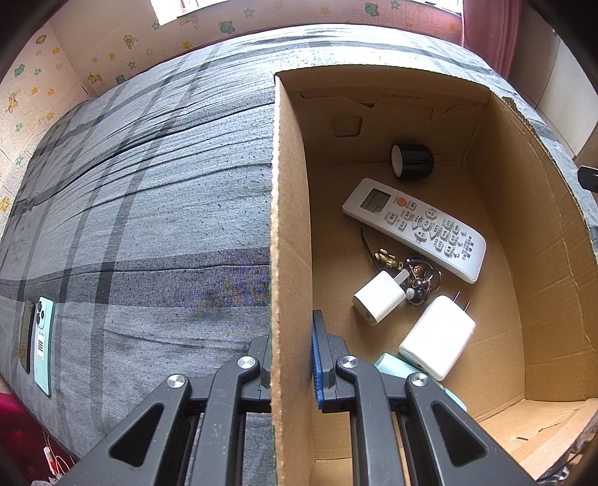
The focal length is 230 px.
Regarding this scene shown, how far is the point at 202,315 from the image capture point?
185 millimetres

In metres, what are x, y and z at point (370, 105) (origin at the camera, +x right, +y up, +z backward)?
(0.069, 0.139, -0.169)

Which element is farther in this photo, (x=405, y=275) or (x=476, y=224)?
(x=476, y=224)

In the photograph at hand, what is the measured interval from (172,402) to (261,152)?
0.265 meters

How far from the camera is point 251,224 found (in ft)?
0.707

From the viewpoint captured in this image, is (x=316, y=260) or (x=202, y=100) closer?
(x=316, y=260)

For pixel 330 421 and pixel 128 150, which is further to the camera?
pixel 128 150

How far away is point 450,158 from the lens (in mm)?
214

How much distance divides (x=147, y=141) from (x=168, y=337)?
352mm

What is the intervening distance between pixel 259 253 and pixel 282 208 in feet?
0.381

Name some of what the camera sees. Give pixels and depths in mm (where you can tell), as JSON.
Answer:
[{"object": "larger white charger", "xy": [437, 337], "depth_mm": 131}, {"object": "small white charger", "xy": [378, 297], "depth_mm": 149}, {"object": "phone", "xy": [43, 348]}, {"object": "black cylinder", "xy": [413, 161], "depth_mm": 189}, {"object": "cardboard box", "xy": [290, 224], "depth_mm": 96}, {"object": "white remote", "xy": [415, 228], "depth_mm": 172}]

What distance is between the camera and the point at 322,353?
8.7 cm

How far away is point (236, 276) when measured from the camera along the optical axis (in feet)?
0.644

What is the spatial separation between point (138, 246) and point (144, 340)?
110 millimetres

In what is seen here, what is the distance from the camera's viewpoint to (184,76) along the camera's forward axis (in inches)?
16.40

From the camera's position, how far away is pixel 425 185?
20.7 cm

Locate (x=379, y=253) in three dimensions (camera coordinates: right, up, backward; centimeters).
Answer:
(6.9, 0.4, -18.1)

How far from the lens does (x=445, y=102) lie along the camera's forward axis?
0.148 metres
